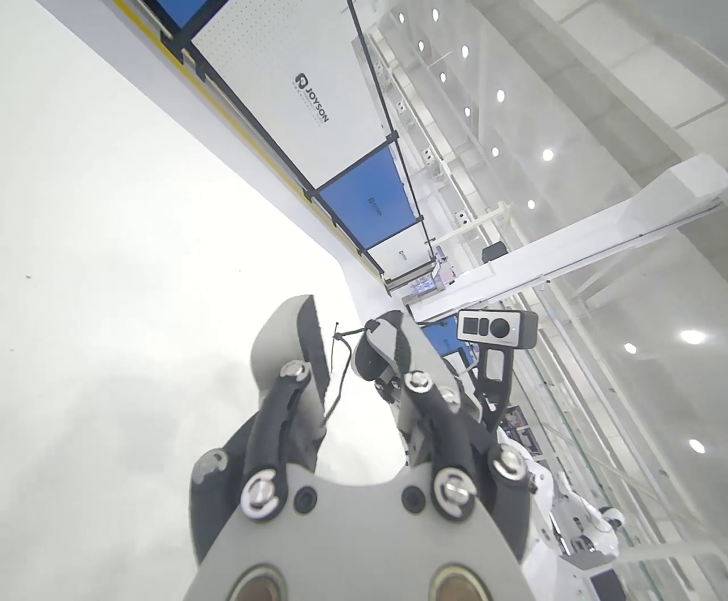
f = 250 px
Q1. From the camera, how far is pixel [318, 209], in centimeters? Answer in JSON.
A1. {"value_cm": 211.5}

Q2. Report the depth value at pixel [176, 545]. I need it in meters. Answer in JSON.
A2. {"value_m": 0.177}

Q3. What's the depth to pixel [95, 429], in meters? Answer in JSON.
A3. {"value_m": 0.164}

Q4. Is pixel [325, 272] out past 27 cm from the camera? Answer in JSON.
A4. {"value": true}

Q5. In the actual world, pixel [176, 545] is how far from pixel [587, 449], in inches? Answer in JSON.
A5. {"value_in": 229.2}

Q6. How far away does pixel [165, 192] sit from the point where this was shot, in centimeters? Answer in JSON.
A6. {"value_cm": 28.2}

